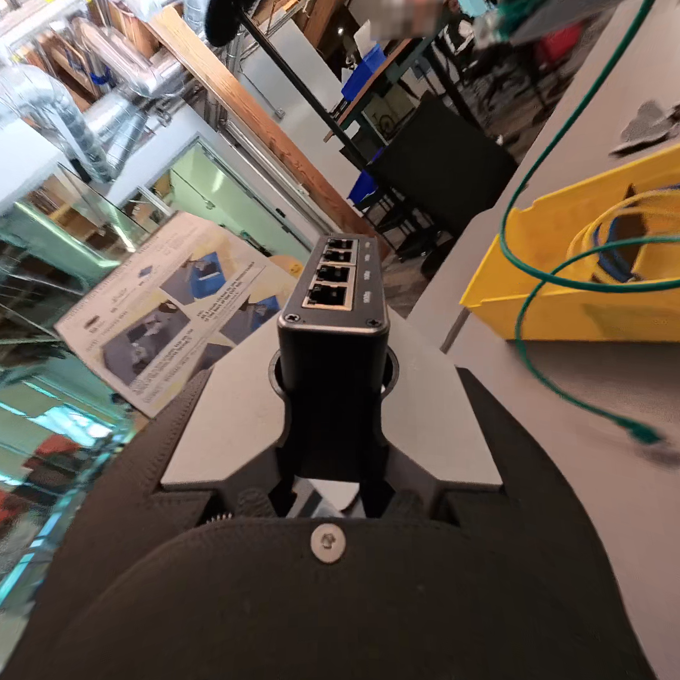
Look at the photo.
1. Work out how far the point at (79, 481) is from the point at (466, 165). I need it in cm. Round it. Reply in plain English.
The straight-line distance between the point at (79, 481) and the point at (466, 165) is 503 centimeters.
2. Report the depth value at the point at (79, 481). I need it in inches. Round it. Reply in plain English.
The point at (79, 481) has a depth from the camera of 145 inches.
